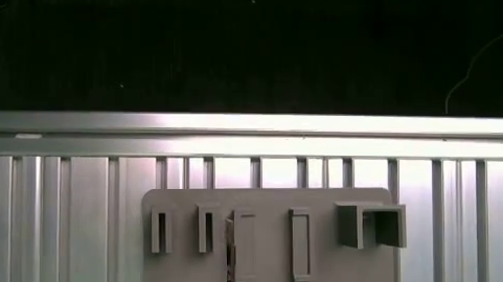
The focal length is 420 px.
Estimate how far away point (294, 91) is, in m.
1.165
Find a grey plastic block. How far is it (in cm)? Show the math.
Location: (385, 226)
Edge pixels: (338, 226), (405, 226)
Span in the image = 405 − 338 = 67 px
Real span ≈ 5.0 cm
Distance = focal length × real span / span in the image = 420 × 5.0 / 67 = 31.3 cm
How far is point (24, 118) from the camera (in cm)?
34.0
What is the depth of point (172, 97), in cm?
114.7
